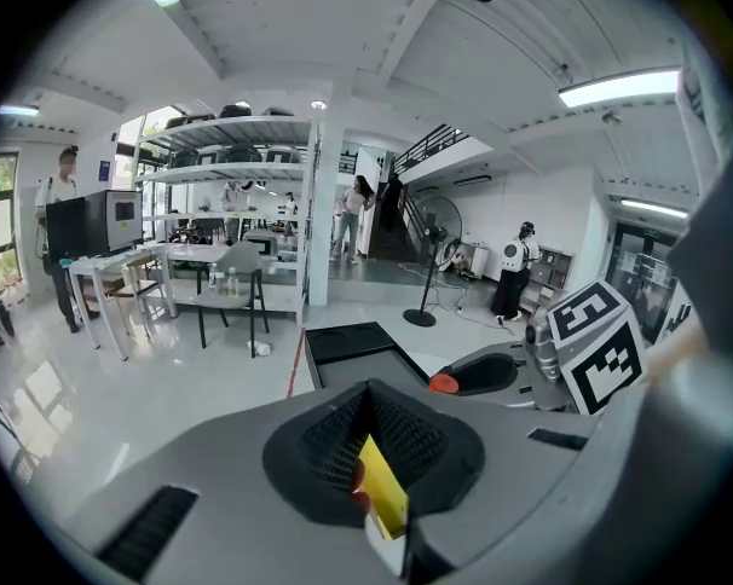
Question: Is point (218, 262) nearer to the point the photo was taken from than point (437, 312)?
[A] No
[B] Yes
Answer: B

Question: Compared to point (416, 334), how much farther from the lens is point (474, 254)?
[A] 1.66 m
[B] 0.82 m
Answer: A

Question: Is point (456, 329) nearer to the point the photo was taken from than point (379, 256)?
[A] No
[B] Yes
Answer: B

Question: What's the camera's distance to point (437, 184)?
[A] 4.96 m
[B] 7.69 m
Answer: A

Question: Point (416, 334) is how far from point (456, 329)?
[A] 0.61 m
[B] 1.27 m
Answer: A

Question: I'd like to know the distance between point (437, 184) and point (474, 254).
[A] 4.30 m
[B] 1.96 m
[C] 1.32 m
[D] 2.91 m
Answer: D

